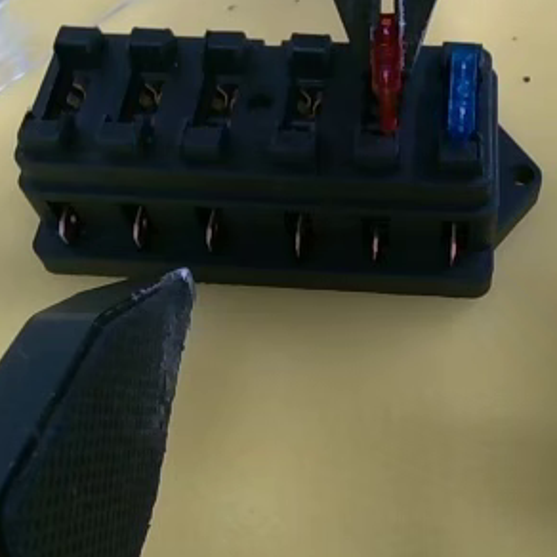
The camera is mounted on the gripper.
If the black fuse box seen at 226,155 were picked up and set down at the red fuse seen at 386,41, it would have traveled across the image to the right.
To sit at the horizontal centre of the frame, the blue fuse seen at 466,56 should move left.
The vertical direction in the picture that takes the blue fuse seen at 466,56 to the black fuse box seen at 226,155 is down.
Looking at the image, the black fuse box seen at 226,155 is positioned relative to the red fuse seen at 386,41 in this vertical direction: down.
